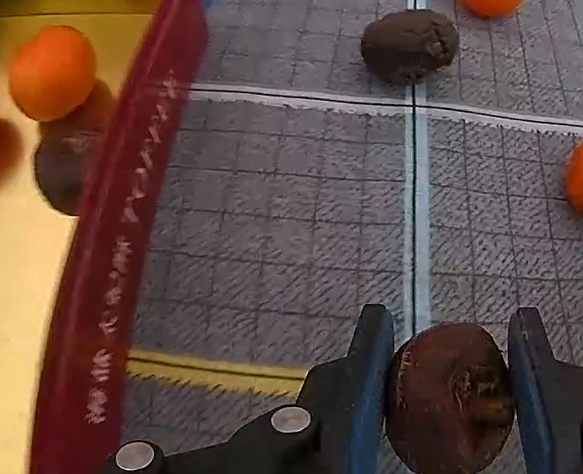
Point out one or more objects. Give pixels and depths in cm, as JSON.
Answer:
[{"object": "red toffee tin", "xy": [129, 223], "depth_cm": 16.2}, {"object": "dark brown fruit", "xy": [449, 413], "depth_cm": 9.2}, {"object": "blue-grey checked cloth", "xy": [294, 205], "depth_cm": 18.5}]

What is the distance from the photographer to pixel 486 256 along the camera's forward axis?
0.173 metres

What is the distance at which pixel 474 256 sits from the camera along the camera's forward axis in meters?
0.173

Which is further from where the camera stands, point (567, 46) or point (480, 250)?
point (567, 46)

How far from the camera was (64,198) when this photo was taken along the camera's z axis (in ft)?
0.547

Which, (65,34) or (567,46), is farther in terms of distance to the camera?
(567,46)

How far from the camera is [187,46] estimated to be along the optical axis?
0.195 m

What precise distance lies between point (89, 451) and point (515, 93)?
8.32 inches

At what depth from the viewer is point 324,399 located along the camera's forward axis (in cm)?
8.8

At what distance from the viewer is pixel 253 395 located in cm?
15.8

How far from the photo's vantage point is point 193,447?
153 millimetres

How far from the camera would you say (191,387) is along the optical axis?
0.161 meters

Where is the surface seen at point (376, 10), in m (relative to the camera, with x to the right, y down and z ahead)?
(0.036, -0.106, 0.227)

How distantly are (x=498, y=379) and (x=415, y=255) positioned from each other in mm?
80

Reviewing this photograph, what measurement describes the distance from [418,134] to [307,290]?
7.6 cm

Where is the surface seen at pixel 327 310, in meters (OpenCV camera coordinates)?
(0.011, 0.024, 0.169)

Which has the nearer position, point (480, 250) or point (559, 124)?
point (480, 250)
